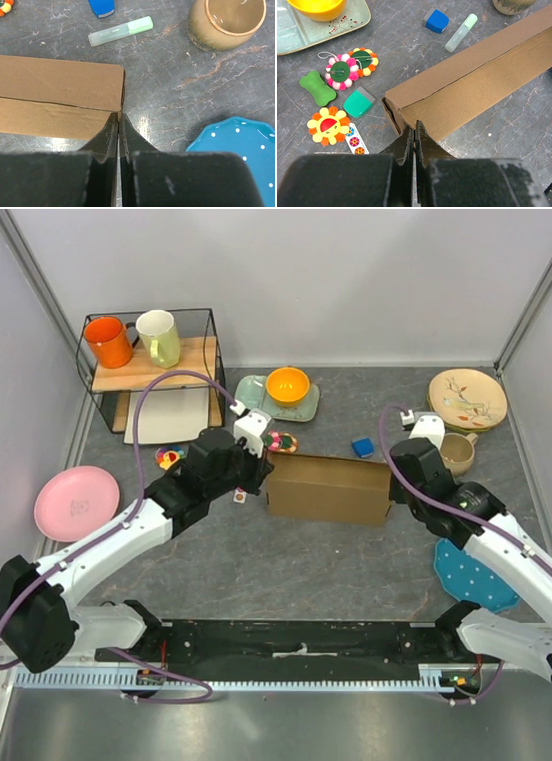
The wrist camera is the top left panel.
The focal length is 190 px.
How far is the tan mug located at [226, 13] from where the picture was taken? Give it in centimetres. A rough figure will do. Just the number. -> 32
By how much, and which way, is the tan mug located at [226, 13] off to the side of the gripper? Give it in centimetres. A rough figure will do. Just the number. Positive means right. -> +18
